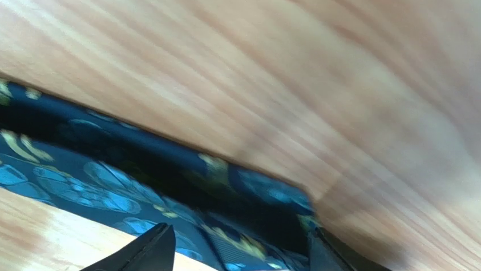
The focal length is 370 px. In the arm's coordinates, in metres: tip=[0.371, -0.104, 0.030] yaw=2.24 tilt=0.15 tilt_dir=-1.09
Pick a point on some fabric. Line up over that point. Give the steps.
Fabric: pixel (71, 158)
Spot straight below the gripper: (243, 209)
Error right in the picture ≈ -0.069 m
Error up in the picture ≈ 0.023 m
Picture right, in the arm's axes = (cos(yaw), sin(yaw)) = (cos(2.24), sin(2.24)) = (-0.620, 0.784)
Picture up, in the arm's axes = (-sin(yaw), cos(yaw)) = (-0.784, -0.620)
Move = error right × picture right + error up × picture up = -0.069 × (-0.620, 0.784) + 0.023 × (-0.784, -0.620) = (0.025, -0.068) m
Goal = tip + move = (0.371, -0.104) + (0.025, -0.068) = (0.396, -0.172) m
Distance to move = √(0.025² + (-0.068)²) = 0.072 m
Already lined up (within 0.02 m)? 0.072 ≥ 0.02, so no
